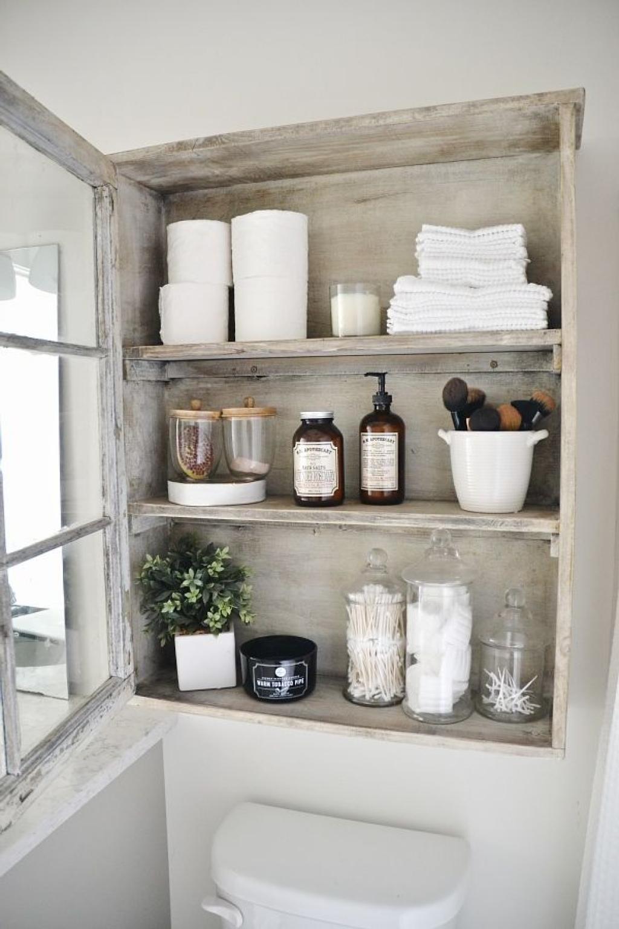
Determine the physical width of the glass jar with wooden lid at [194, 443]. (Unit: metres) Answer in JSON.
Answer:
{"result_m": 0.08}
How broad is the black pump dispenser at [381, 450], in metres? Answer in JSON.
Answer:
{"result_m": 0.07}
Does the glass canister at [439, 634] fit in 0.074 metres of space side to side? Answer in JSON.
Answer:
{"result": false}
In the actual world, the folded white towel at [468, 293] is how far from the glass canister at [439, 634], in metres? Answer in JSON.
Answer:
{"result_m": 0.50}
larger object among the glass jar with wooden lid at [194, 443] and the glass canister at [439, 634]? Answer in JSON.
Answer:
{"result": "glass canister"}
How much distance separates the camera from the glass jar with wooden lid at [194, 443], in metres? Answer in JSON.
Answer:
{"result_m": 1.59}
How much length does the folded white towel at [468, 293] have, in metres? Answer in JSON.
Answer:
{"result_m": 0.22}
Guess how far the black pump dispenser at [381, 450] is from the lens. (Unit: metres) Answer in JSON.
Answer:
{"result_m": 1.52}
